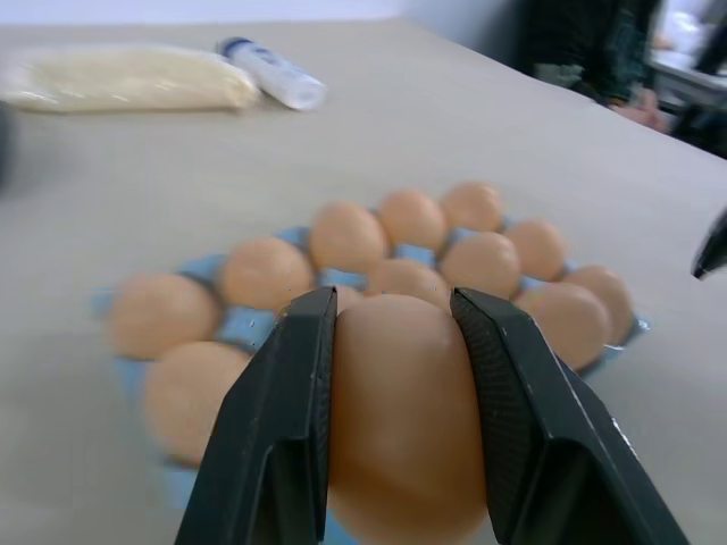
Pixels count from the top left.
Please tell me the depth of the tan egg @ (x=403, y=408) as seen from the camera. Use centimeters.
Around 7.4 centimeters.
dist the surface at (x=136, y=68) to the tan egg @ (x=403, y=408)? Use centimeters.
Around 39.9 centimeters.
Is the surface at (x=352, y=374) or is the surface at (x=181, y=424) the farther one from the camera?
Looks like the surface at (x=181, y=424).
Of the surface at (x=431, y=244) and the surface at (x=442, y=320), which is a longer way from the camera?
The surface at (x=431, y=244) is deeper.
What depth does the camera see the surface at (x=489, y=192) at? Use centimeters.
27.6 centimeters from the camera.
